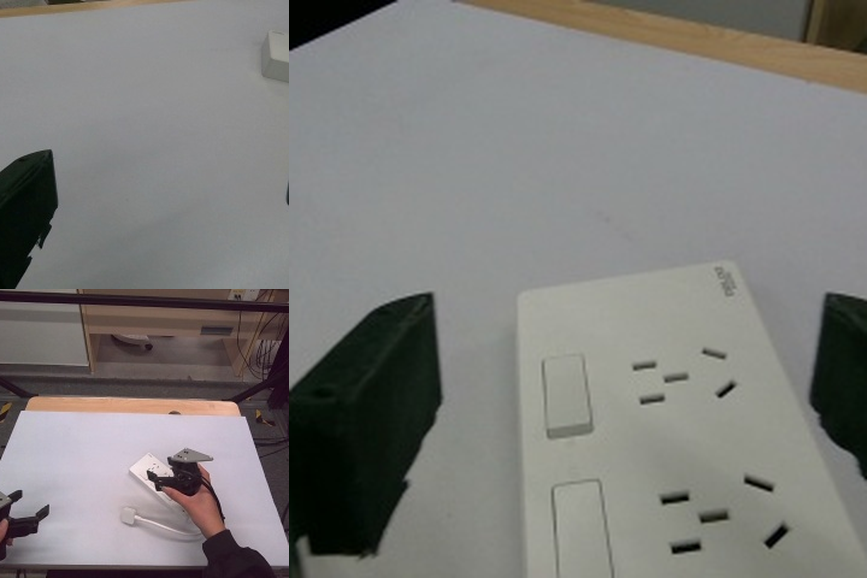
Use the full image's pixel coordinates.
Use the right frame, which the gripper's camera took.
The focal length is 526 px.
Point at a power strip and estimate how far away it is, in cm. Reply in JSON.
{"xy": [673, 444], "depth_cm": 15.1}
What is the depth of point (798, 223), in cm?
24.3
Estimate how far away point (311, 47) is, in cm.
46.4
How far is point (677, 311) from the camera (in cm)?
18.5
